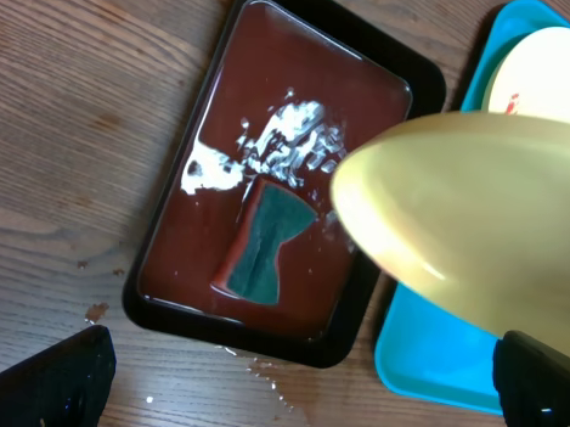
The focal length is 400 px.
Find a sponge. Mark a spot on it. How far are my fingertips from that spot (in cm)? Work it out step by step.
Where the fingertips would meet: pixel (301, 348), depth ≈ 9.5 cm
Sponge: pixel (277, 215), depth ≈ 33.1 cm
Forward = object depth - fingertip depth = 33.1 - 9.5 = 23.6 cm
Right of the fingertips ≈ -2.2 cm
Down from the fingertips ≈ -2.8 cm
Distance = √(forward² + right² + down²) = √(23.6² + (-2.2)² + (-2.8)²) = 23.9 cm
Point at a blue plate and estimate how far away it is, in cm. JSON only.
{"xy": [434, 349], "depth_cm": 41.2}
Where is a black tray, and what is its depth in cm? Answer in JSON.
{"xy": [321, 353], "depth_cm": 34.8}
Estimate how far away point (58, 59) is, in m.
0.270
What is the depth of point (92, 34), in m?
0.275
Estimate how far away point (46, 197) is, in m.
0.277
